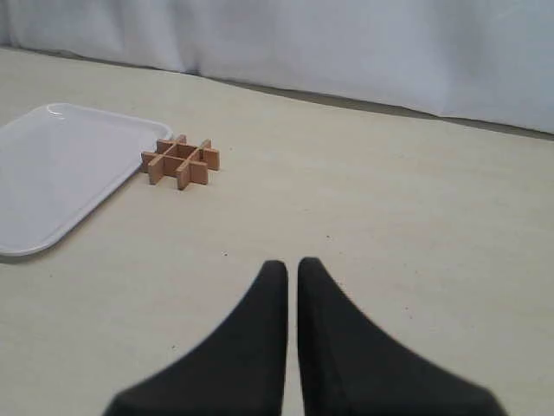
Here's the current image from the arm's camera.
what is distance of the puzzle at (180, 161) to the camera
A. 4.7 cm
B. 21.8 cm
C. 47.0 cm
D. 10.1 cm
C
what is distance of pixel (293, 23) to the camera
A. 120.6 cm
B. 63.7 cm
B
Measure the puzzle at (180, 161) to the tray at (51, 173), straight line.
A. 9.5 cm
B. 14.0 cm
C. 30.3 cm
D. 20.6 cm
B
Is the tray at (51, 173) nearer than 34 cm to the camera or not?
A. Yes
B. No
B
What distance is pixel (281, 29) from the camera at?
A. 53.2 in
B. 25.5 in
B
